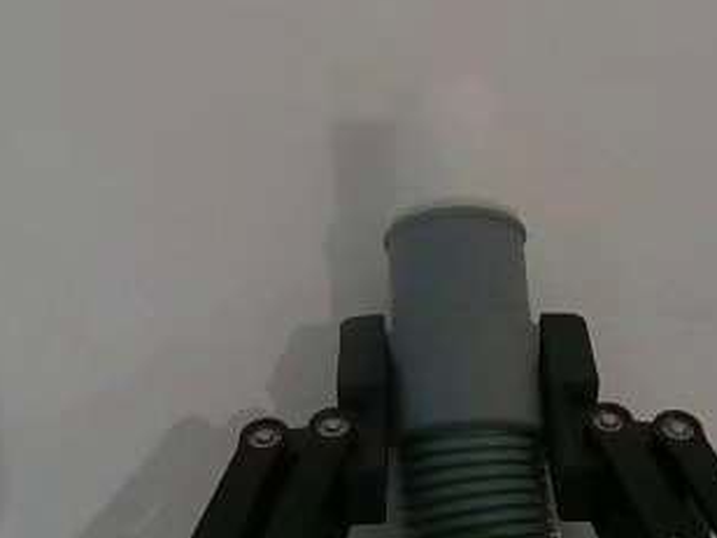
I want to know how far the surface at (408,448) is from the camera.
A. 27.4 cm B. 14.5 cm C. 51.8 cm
B.
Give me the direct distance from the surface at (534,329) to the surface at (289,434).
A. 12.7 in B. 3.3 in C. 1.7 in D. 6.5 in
C.
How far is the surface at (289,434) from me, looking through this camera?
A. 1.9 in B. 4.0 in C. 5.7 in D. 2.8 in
C.
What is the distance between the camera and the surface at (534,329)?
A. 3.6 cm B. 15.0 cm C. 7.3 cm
B.
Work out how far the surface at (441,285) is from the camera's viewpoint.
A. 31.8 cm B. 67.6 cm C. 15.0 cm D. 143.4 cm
C.
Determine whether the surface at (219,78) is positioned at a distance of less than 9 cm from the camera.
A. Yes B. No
B.
